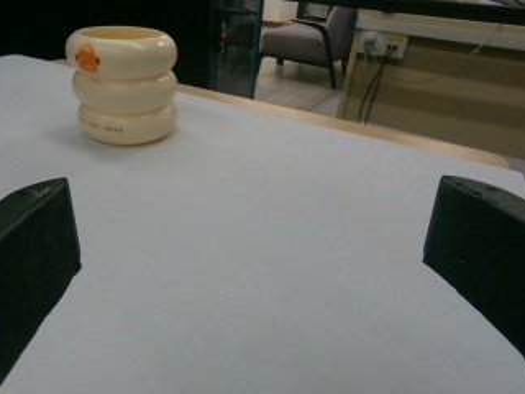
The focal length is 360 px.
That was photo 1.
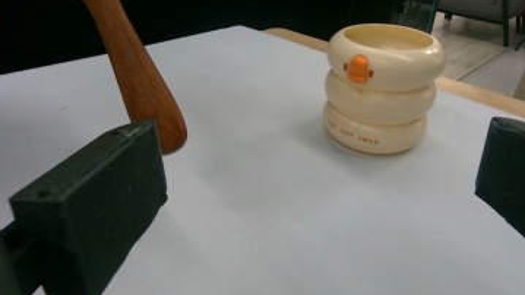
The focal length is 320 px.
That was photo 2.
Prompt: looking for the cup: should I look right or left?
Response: right

